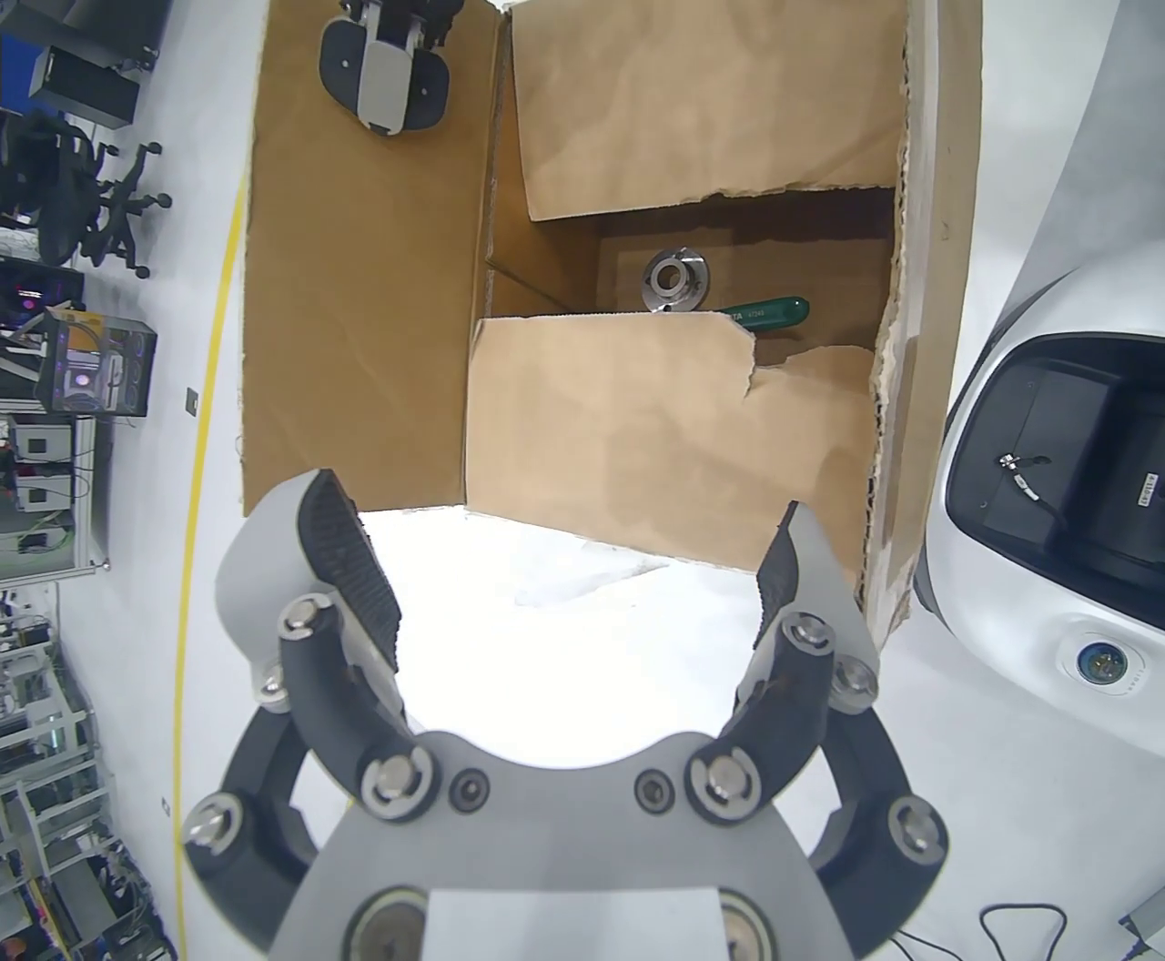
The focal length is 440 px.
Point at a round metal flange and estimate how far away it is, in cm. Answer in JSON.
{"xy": [677, 278], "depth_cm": 34.3}
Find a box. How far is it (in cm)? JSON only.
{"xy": [459, 311], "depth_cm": 26.2}
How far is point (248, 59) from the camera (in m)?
1.649
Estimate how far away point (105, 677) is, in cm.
269.4
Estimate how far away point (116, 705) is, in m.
2.629
